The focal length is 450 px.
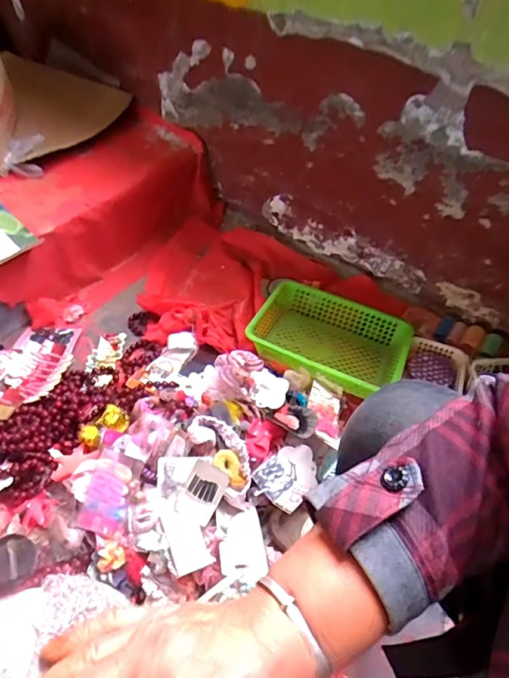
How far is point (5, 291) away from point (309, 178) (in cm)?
79.6

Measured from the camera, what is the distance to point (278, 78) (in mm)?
1109

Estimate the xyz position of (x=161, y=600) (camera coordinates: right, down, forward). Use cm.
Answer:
(-14.0, 39.3, 68.2)

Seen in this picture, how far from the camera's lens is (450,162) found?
95.4 cm

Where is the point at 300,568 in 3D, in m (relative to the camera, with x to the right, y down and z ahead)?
(0.027, 0.138, 0.272)

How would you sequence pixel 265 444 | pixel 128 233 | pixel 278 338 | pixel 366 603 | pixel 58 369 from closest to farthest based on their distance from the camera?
pixel 366 603, pixel 265 444, pixel 58 369, pixel 278 338, pixel 128 233

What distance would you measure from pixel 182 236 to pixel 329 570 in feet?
3.87

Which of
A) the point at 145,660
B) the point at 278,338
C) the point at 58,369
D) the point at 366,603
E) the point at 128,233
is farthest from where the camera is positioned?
the point at 128,233

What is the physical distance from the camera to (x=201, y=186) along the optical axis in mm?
1343

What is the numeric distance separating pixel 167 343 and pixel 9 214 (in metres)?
0.48

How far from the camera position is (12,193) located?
1131 millimetres

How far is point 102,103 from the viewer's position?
1.44 meters

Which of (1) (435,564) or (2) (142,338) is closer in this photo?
(1) (435,564)

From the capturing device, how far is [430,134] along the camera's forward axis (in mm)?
963

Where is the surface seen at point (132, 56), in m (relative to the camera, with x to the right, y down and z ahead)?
(-0.352, -0.812, 1.303)

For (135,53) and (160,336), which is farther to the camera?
(135,53)

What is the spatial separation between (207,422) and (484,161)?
0.74 metres

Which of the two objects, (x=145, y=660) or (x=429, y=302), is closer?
(x=145, y=660)

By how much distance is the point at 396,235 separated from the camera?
116.2cm

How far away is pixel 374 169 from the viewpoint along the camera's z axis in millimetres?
1072

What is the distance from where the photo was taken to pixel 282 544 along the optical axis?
74.9 centimetres

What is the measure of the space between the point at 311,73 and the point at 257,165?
0.35 metres

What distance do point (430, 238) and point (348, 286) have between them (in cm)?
25.6
